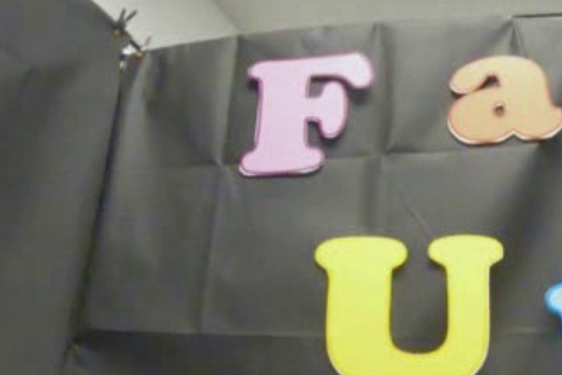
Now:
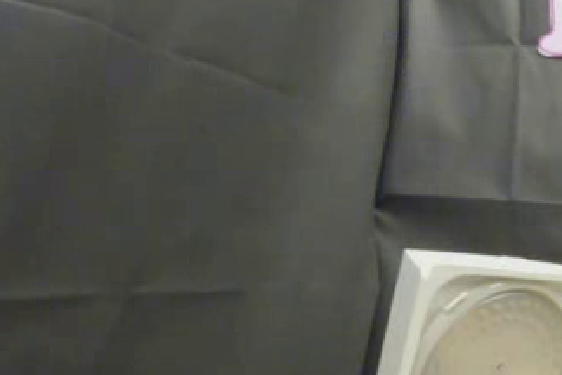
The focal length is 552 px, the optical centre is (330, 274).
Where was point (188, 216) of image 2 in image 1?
out of view
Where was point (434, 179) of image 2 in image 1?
[127, 313]
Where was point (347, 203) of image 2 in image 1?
[43, 340]
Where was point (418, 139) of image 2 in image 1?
[115, 270]
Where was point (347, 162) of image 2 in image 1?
[39, 294]
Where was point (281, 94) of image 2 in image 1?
out of view
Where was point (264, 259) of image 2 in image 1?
out of view
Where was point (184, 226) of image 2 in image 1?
out of view
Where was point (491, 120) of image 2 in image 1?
[185, 246]
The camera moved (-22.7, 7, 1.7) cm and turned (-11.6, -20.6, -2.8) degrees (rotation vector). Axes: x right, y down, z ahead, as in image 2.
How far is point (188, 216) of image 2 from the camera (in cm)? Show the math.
In image 1: out of view, so can't triangulate
Depth by eye ≈ 80.9 cm
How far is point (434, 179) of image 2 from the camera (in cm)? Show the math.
In image 1: (127, 313)
Lens distortion: too large to triangulate
Depth by eye ≈ 114.7 cm
